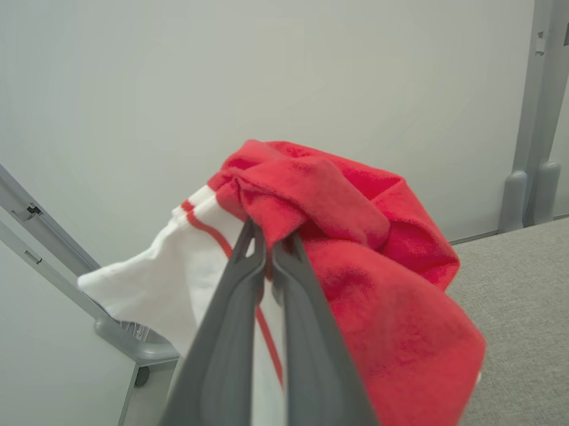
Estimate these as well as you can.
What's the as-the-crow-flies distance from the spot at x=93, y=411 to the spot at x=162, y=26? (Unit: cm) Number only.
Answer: 71.2
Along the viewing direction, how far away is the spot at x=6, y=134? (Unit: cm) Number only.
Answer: 47.3
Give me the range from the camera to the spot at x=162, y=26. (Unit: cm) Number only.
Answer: 40.0
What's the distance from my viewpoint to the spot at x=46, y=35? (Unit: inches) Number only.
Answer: 15.4
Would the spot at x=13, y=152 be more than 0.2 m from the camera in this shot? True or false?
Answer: true
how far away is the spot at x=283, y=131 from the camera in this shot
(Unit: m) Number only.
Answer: 0.509
